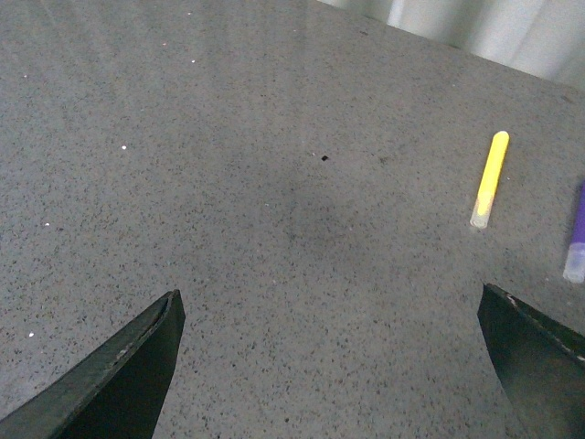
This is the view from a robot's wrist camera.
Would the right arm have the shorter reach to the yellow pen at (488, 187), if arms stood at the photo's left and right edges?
yes
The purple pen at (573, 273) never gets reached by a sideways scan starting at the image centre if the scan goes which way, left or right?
left
